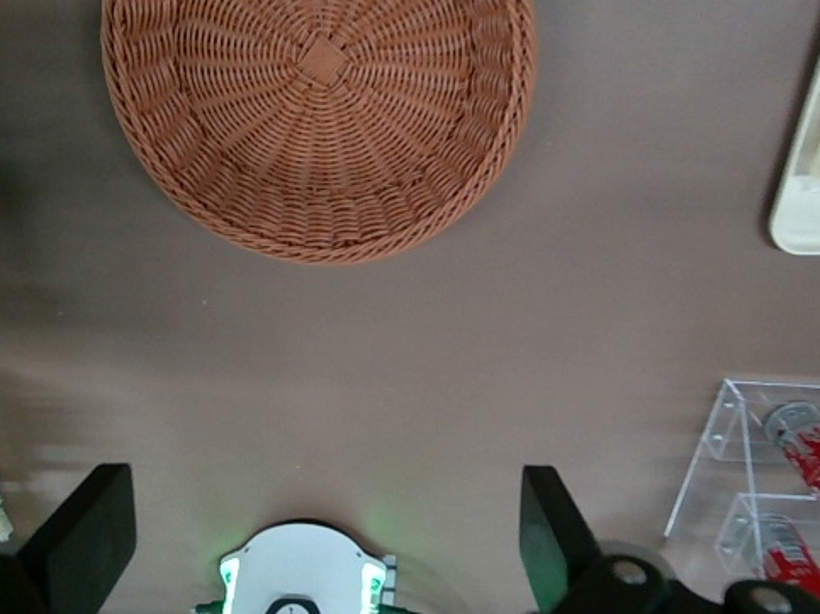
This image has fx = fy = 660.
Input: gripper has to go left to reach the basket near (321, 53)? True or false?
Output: True.
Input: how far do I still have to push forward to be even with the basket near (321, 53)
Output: ~349 mm.
